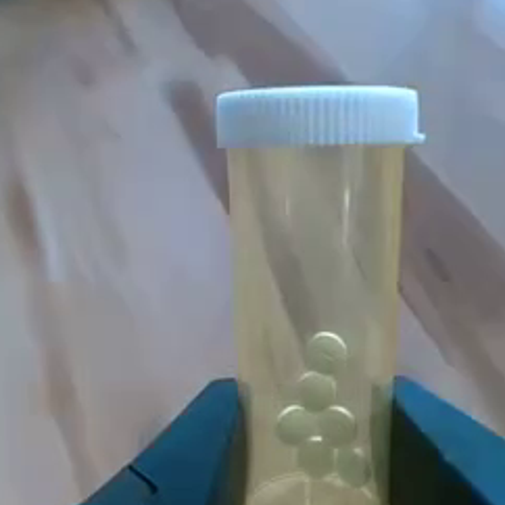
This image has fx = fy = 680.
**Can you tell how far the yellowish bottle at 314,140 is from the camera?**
8.5 centimetres or so.

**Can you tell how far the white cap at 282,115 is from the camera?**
8.5 centimetres or so.

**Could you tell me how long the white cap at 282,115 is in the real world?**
Maybe 2.6 centimetres.

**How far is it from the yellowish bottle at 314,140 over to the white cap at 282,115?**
0.5 centimetres

